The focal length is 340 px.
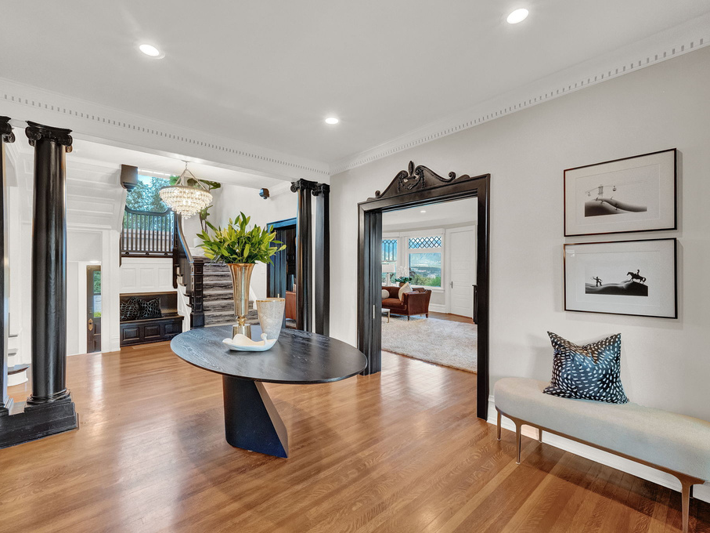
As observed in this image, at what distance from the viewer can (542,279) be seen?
264cm

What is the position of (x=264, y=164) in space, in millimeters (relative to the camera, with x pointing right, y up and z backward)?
(-1063, 1194, -4009)

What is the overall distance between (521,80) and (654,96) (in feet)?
2.64

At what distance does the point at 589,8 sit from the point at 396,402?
10.5 feet

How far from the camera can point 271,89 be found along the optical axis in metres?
2.66

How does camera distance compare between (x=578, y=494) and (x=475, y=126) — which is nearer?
(x=578, y=494)

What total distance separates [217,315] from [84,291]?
7.17ft

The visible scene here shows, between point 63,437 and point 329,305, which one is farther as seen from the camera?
point 329,305

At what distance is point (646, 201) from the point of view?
219 cm

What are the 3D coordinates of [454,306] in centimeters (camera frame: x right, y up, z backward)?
(276, -112, -965)

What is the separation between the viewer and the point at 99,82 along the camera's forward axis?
98.6 inches

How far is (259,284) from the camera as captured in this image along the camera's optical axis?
7.19 metres

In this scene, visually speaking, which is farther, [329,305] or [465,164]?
[329,305]

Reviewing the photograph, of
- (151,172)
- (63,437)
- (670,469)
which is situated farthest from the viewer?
(151,172)

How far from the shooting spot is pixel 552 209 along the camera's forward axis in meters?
2.61

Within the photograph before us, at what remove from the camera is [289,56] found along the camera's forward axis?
224 centimetres

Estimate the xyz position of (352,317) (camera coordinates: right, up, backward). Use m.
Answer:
(-0.04, -0.64, -4.38)

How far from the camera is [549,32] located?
204 cm

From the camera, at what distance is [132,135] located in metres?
3.04

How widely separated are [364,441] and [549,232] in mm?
2096

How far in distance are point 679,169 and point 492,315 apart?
1.51 metres

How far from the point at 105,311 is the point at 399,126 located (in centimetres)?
511

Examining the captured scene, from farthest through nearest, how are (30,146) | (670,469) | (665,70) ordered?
1. (30,146)
2. (665,70)
3. (670,469)
